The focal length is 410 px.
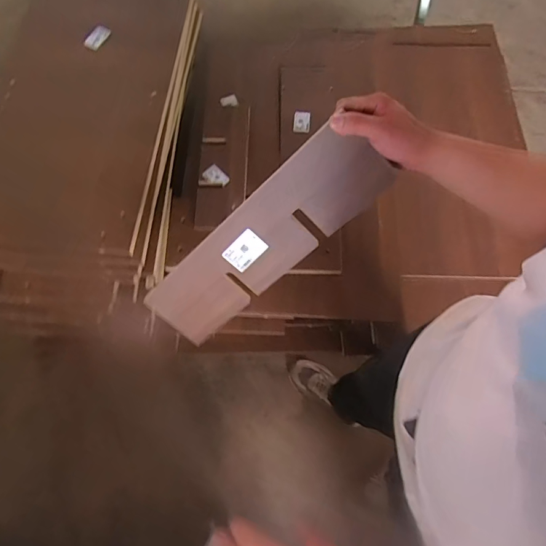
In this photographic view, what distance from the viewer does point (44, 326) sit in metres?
0.979

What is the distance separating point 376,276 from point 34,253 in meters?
0.749

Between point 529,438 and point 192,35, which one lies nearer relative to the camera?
point 529,438

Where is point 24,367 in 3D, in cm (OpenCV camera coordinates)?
(-83.7, 31.8, 139.6)

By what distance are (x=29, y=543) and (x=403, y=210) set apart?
1468mm

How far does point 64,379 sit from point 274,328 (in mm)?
828

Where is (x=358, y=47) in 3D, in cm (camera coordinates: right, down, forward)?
(23.4, -62.1, 113.8)

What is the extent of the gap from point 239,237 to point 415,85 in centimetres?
87.4

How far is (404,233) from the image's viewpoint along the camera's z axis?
1.035 metres

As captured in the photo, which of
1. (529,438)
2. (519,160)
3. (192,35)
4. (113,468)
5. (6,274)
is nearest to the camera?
(529,438)

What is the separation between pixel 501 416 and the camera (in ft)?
0.950

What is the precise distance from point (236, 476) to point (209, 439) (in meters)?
0.139

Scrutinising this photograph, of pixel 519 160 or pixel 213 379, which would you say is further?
pixel 213 379

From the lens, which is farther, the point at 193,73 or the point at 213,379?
the point at 213,379

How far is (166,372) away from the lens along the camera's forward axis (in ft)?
4.532

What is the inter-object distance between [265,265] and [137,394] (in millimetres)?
978

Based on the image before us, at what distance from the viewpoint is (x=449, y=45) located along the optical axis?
118.3 centimetres

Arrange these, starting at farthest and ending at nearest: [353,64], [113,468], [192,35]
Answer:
[113,468], [353,64], [192,35]

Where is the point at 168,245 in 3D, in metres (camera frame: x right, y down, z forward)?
(-0.246, -0.066, 0.970)

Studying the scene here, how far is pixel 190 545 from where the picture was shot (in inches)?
49.20

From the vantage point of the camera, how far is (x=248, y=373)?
1493 millimetres

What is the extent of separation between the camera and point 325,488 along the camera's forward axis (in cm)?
127.4

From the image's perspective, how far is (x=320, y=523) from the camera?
1232 mm
